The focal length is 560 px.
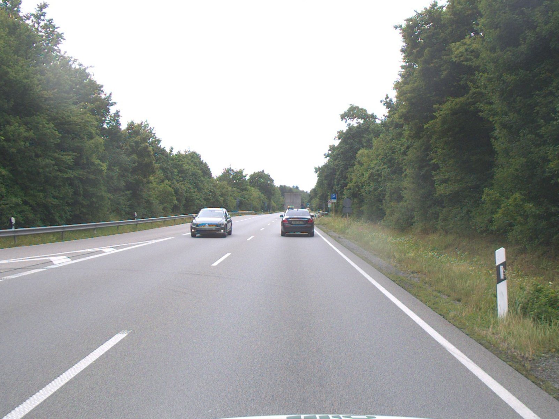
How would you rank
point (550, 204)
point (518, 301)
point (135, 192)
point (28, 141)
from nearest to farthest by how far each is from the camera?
point (518, 301)
point (550, 204)
point (28, 141)
point (135, 192)

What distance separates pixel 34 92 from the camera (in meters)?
31.2

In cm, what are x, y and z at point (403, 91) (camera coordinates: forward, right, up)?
(2292, 507, 460)

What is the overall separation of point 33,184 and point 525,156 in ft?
84.2

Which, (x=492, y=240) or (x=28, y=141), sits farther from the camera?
(x=28, y=141)

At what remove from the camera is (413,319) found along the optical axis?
776cm

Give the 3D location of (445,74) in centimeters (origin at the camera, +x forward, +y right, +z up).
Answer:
(2060, 612, 474)

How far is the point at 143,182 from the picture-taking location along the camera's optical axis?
171 feet

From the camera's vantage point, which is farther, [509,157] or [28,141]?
[28,141]

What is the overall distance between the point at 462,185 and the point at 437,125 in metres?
3.60

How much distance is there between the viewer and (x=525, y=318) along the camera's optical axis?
698cm

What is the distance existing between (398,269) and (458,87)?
40.7 ft

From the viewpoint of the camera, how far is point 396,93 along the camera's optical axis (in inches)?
954

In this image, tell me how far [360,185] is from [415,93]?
39978mm

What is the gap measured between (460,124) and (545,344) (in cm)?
1648

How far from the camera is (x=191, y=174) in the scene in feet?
260

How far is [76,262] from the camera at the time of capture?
15.6 m

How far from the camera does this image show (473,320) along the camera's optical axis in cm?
751

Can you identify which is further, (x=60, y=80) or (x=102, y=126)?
(x=102, y=126)

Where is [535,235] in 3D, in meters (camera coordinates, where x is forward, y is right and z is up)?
(14.86, 6.87, -0.66)

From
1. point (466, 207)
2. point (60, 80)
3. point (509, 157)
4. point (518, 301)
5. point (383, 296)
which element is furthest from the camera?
point (60, 80)

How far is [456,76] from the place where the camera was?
2395 cm

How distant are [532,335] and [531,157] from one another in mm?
8310
